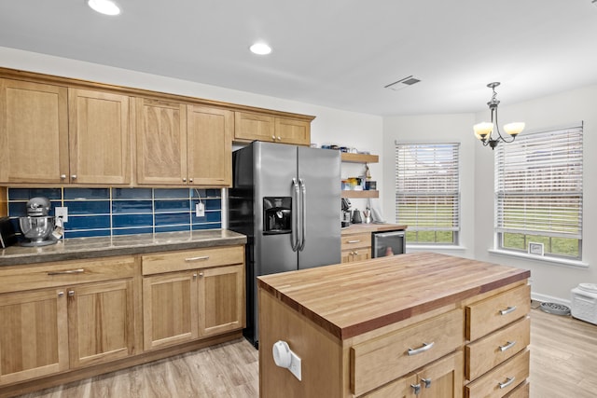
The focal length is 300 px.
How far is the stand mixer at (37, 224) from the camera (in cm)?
225.0
